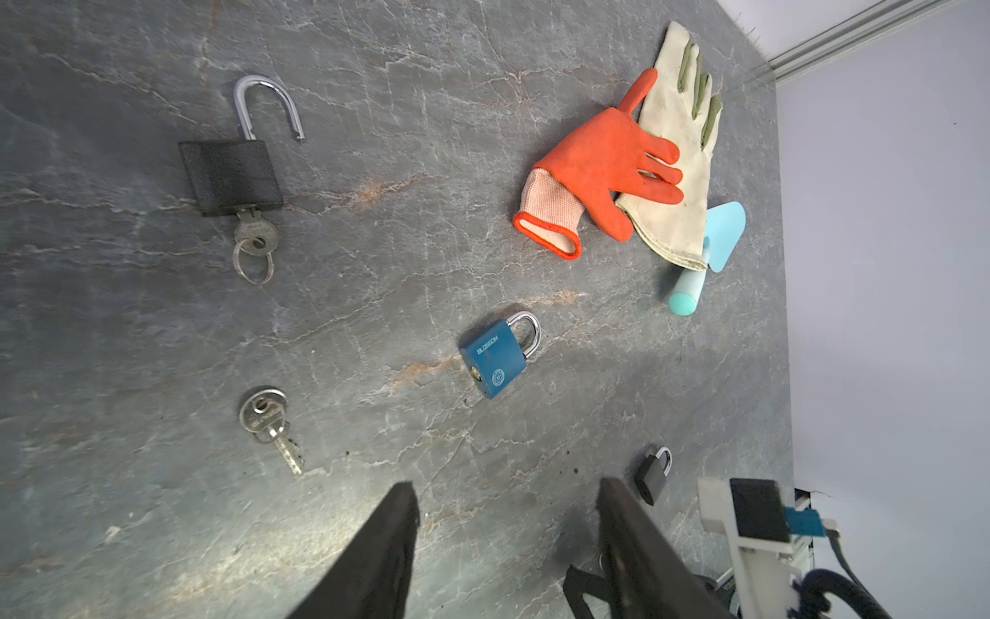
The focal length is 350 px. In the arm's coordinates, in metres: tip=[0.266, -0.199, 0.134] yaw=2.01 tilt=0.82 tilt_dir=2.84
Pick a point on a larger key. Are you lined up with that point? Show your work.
Larger key: at (263, 411)
Where the gripper would land, going straight down: (366, 424)
Gap right in the picture ≈ -0.048 m
Gap up in the picture ≈ 0.011 m
Picture right, in the arm's axes = (cos(yaw), sin(yaw)) = (cos(2.01), sin(2.01)) = (-0.425, 0.905)
Picture up, in the arm's axes = (-sin(yaw), cos(yaw)) = (-0.905, -0.425)
Move = gap right × picture right + gap up × picture up = -0.048 × (-0.425, 0.905) + 0.011 × (-0.905, -0.425) = (0.010, -0.048) m
Goal = tip + move = (0.266, -0.199) + (0.010, -0.048) = (0.276, -0.247) m
Length of the move = √(0.010² + (-0.048)²) = 0.049 m
Lined up (within 0.02 m)? 0.049 ≥ 0.02, so no
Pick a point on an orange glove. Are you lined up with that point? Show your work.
Orange glove: at (599, 158)
Where the gripper would land, going straight down: (366, 424)
Gap right in the picture ≈ 0.160 m
Gap up in the picture ≈ 0.176 m
Picture right, in the arm's axes = (cos(yaw), sin(yaw)) = (cos(2.01), sin(2.01)) = (-0.425, 0.905)
Picture up, in the arm's axes = (-sin(yaw), cos(yaw)) = (-0.905, -0.425)
Move = gap right × picture right + gap up × picture up = 0.160 × (-0.425, 0.905) + 0.176 × (-0.905, -0.425) = (-0.227, 0.070) m
Goal = tip + move = (0.266, -0.199) + (-0.227, 0.070) = (0.039, -0.129) m
Length of the move = √((-0.227)² + 0.070²) = 0.238 m
Lined up (within 0.02 m)? 0.238 ≥ 0.02, so no
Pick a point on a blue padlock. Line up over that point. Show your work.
Blue padlock: at (493, 355)
Where the gripper would land, going straight down: (366, 424)
Gap right in the picture ≈ 0.073 m
Gap up in the picture ≈ 0.033 m
Picture right, in the arm's axes = (cos(yaw), sin(yaw)) = (cos(2.01), sin(2.01)) = (-0.425, 0.905)
Picture up, in the arm's axes = (-sin(yaw), cos(yaw)) = (-0.905, -0.425)
Move = gap right × picture right + gap up × picture up = 0.073 × (-0.425, 0.905) + 0.033 × (-0.905, -0.425) = (-0.061, 0.052) m
Goal = tip + move = (0.266, -0.199) + (-0.061, 0.052) = (0.205, -0.147) m
Length of the move = √((-0.061)² + 0.052²) = 0.080 m
Already lined up (within 0.02 m)? 0.080 ≥ 0.02, so no
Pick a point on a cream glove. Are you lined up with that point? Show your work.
Cream glove: at (682, 110)
Where the gripper would land, going straight down: (366, 424)
Gap right in the picture ≈ 0.316 m
Gap up in the picture ≈ 0.277 m
Picture right, in the arm's axes = (cos(yaw), sin(yaw)) = (cos(2.01), sin(2.01)) = (-0.425, 0.905)
Picture up, in the arm's axes = (-sin(yaw), cos(yaw)) = (-0.905, -0.425)
Move = gap right × picture right + gap up × picture up = 0.316 × (-0.425, 0.905) + 0.277 × (-0.905, -0.425) = (-0.385, 0.168) m
Goal = tip + move = (0.266, -0.199) + (-0.385, 0.168) = (-0.119, -0.031) m
Length of the move = √((-0.385)² + 0.168²) = 0.420 m
Lined up (within 0.02 m)? 0.420 ≥ 0.02, so no
